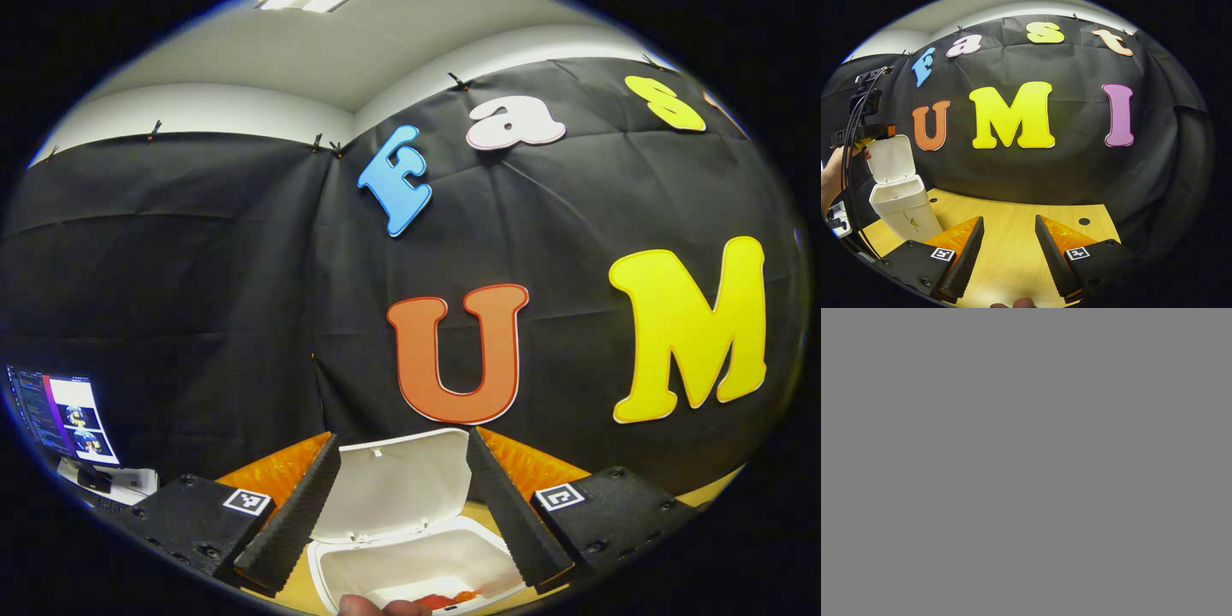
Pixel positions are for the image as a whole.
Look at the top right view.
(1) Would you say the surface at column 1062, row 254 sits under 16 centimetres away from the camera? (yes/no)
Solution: yes
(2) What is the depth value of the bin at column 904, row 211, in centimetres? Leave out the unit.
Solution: 24.4
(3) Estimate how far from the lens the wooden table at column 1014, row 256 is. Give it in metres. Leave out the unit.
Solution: 0.351
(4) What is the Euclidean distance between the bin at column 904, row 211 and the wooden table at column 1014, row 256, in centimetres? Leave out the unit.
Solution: 40.2
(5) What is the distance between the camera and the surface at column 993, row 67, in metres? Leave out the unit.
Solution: 0.510
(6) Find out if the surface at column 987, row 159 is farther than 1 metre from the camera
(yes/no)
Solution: no
